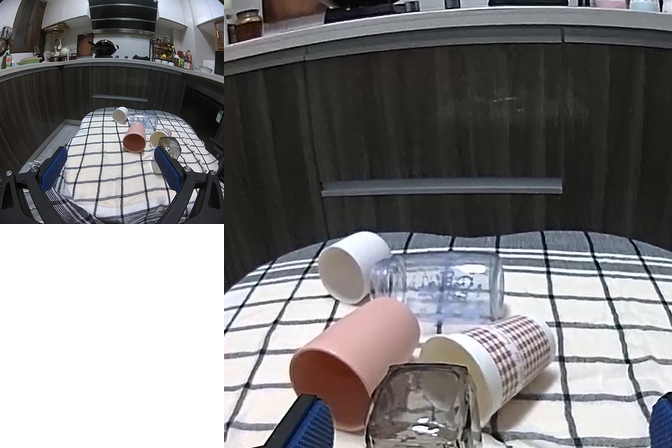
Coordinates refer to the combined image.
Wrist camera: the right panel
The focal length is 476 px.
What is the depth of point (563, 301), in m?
0.503
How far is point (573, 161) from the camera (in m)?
1.054
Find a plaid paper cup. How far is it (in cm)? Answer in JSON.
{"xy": [496, 360], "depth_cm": 32.7}
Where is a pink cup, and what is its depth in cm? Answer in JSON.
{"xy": [353, 364], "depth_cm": 31.6}
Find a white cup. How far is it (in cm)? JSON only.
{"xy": [353, 264], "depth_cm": 48.8}
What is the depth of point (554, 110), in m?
1.003
